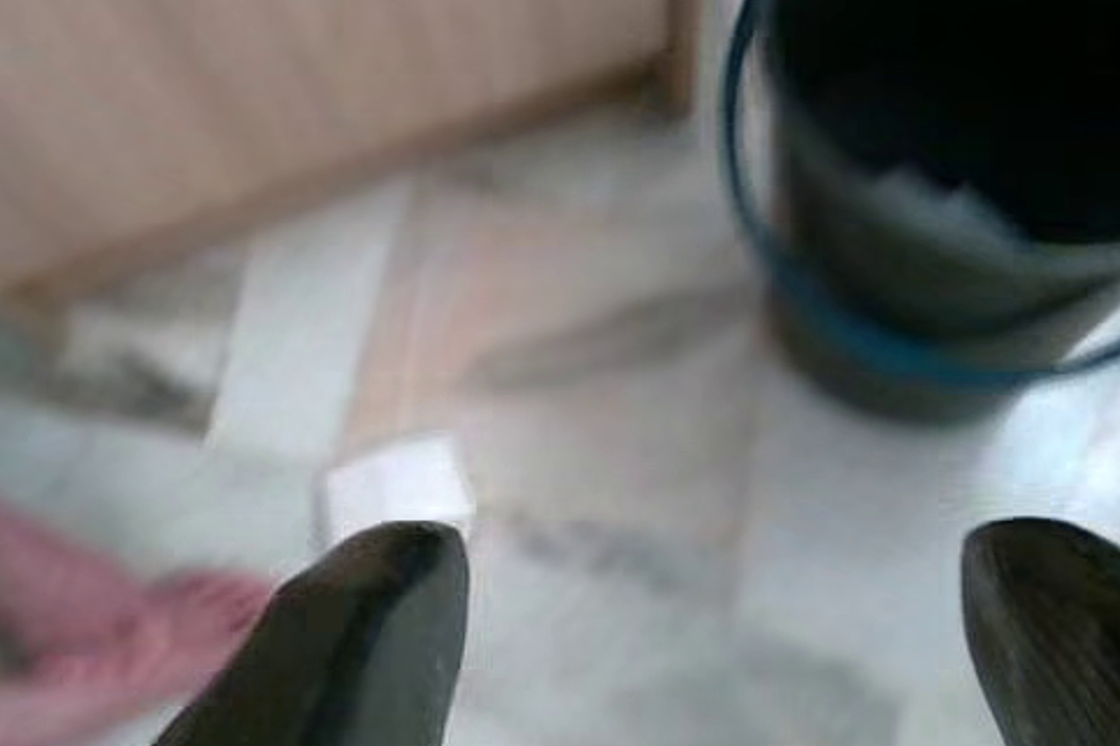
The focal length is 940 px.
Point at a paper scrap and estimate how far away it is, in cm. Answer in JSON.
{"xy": [398, 489], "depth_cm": 69.5}
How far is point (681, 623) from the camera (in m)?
0.666
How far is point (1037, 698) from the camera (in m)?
0.084
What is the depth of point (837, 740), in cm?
63.6
